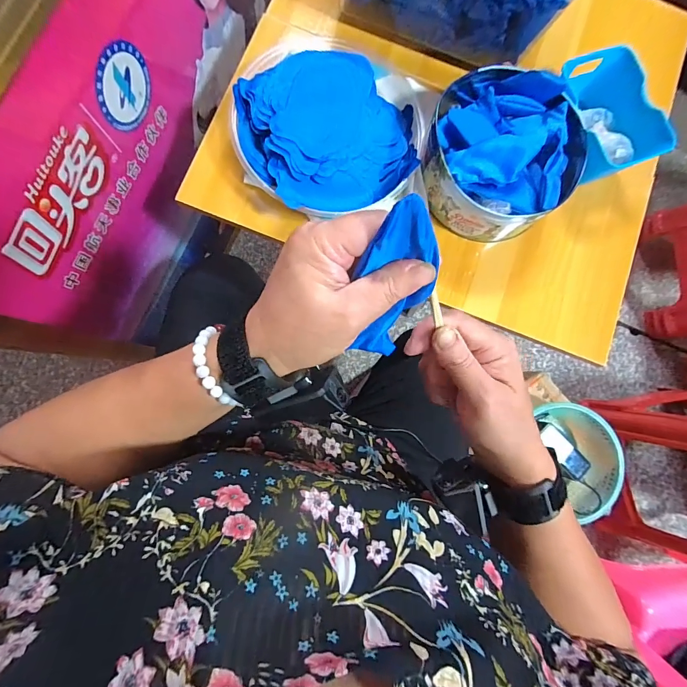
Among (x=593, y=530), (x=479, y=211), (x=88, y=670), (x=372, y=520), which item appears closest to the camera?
(x=88, y=670)

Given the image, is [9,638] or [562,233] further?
[562,233]

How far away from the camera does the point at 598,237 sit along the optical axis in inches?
19.27

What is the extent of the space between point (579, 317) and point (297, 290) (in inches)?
17.33

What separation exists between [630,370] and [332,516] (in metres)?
1.08

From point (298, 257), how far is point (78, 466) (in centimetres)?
19.4

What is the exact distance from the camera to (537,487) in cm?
26.3

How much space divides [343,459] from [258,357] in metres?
0.16

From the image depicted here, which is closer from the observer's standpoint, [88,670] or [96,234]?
[88,670]

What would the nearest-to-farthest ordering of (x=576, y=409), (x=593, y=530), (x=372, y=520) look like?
1. (x=372, y=520)
2. (x=576, y=409)
3. (x=593, y=530)

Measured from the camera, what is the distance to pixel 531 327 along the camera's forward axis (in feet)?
1.54

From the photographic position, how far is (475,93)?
17.55 inches

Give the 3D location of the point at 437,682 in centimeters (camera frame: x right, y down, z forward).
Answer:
(4.2, 15.2, 15.9)

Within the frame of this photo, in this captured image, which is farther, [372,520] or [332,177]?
[332,177]

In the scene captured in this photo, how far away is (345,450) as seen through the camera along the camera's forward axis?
1.101 ft

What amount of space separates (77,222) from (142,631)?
1.501 ft

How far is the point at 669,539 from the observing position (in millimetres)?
745

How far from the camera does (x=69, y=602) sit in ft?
0.50

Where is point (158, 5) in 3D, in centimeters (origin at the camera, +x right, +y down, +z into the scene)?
(-26.6, -48.7, 51.2)

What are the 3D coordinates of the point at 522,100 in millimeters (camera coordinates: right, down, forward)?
(211, -287, 420)

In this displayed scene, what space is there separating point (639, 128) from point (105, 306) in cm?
78.2

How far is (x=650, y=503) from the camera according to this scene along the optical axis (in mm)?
927

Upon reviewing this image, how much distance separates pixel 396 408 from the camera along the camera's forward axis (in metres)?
0.51
